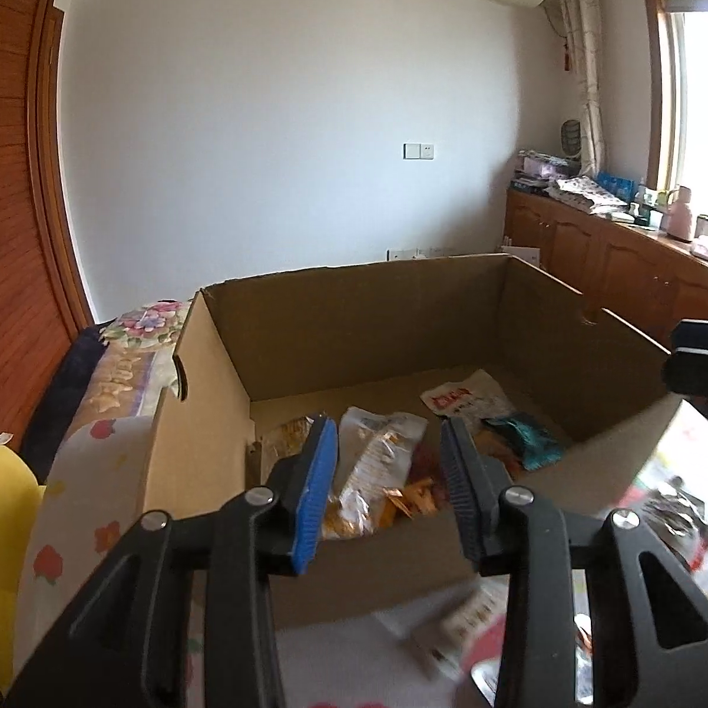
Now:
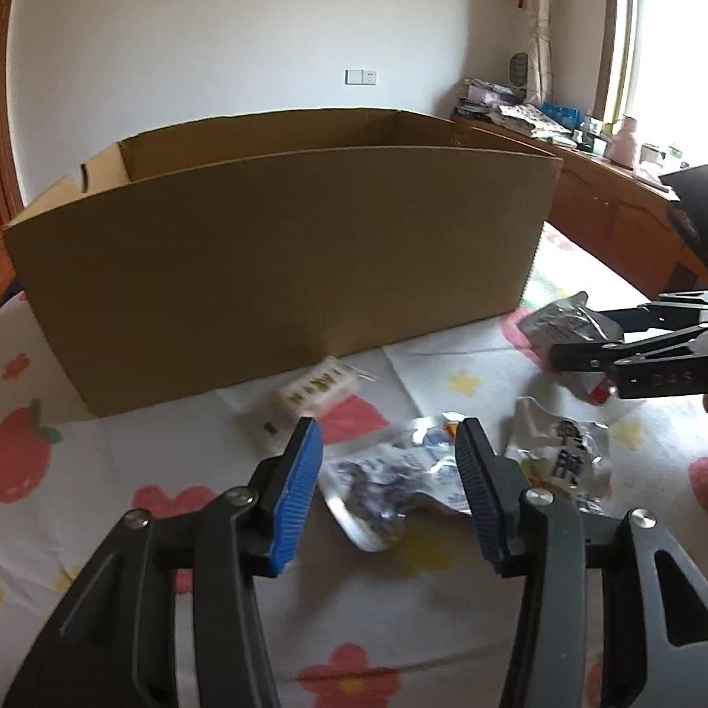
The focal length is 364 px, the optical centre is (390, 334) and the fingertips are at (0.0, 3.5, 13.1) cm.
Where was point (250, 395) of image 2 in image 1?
[407, 618]
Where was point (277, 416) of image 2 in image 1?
[442, 643]
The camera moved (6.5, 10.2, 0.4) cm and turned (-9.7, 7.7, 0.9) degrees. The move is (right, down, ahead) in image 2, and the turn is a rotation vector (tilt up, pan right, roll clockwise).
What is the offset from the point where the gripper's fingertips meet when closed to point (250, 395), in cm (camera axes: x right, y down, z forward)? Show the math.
Same point in image 1: (407, 618)
Lens distortion: too large to triangulate
Depth ≈ 18.5 cm
Right of the camera ≈ -7.6 cm
Down from the camera ≈ 3.3 cm
From the fingertips = (right, down, depth) − fingertips = (-7.6, 3.3, 18.5) − (0.0, 3.5, 13.1) = (-7.6, -0.2, 5.4) cm
Is that point where the fingertips would close? no
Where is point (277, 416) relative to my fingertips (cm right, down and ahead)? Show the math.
Same point in image 1: (442, 643)
Lens distortion: too large to triangulate
Depth ≈ 16.7 cm
Right of the camera ≈ -5.5 cm
Down from the camera ≈ 4.0 cm
From the fingertips = (right, down, depth) − fingertips = (-5.5, 4.0, 16.7) − (0.0, 3.5, 13.1) = (-5.5, 0.5, 3.6) cm
Is that point where the fingertips would close? no
